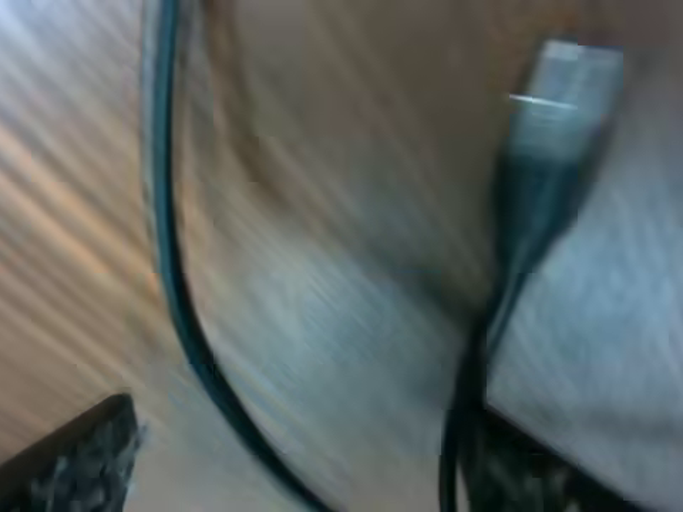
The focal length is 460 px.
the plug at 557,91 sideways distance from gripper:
1.3 in right
